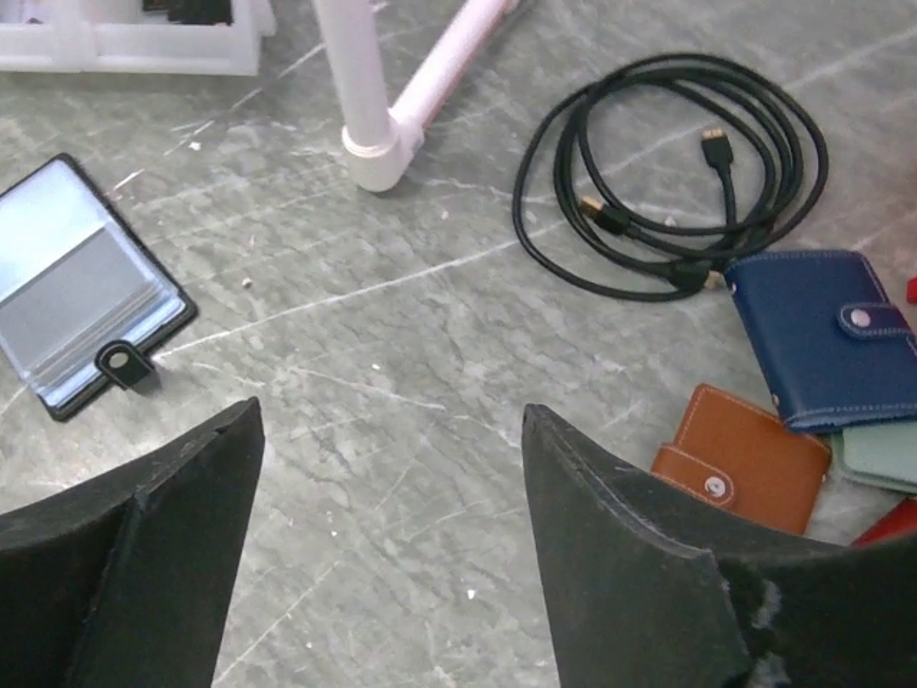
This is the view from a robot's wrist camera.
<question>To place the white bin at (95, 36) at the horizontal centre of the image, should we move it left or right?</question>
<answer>Right.</answer>
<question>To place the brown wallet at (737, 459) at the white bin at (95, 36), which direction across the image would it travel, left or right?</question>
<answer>Left.</answer>
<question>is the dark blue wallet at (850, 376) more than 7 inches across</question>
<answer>Nope.</answer>
